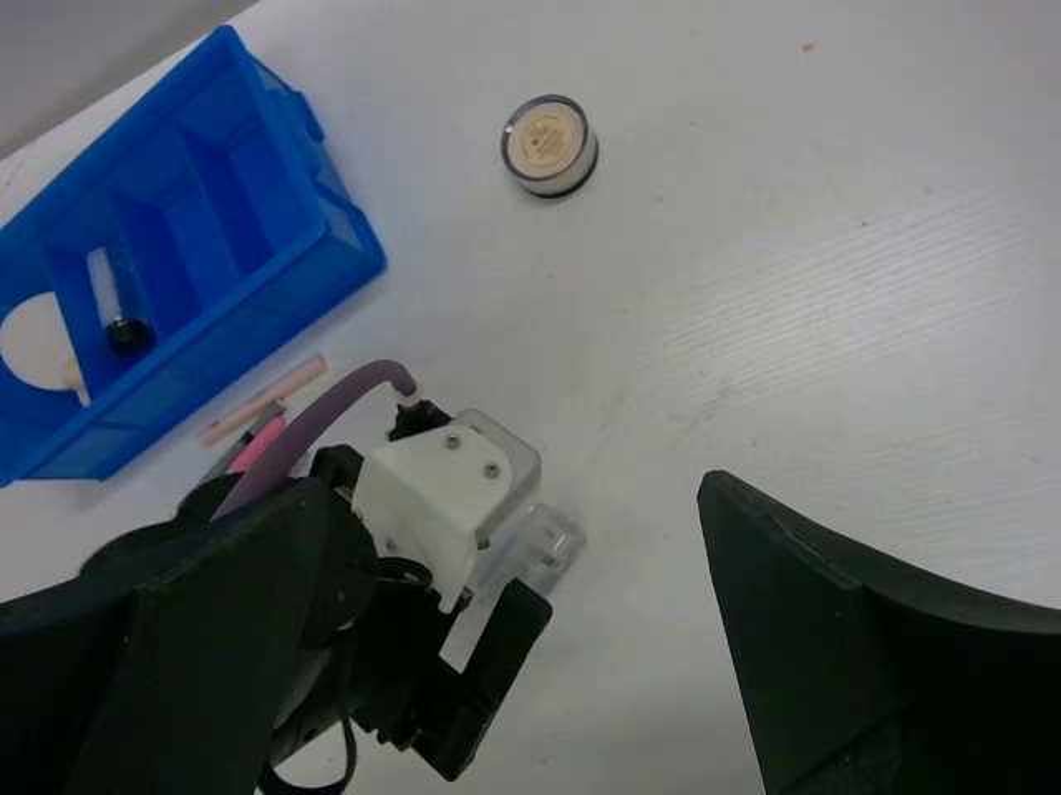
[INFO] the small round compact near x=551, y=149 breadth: 61 millimetres
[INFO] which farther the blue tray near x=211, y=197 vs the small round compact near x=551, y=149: the blue tray
